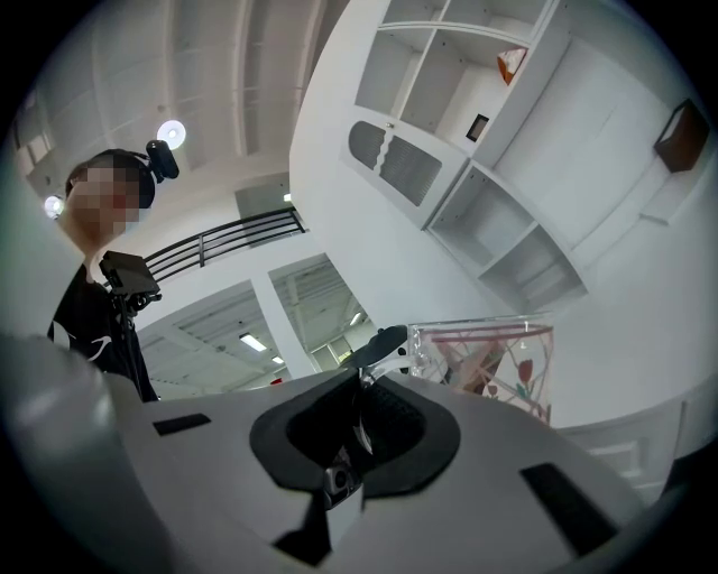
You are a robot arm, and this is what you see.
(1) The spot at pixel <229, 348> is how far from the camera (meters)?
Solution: Maybe 2.917 meters.
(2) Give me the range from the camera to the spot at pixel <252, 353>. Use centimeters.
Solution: The camera is 376.4 centimeters from the spot at pixel <252, 353>.
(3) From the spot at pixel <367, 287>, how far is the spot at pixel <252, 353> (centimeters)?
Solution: About 389.7 centimeters, straight-line.
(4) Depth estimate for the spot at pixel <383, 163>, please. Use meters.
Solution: 0.609 meters, roughly.
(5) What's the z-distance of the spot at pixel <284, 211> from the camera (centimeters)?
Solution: It's about 263.6 centimeters away.
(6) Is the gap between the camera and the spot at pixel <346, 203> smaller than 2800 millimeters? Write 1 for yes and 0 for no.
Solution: 1
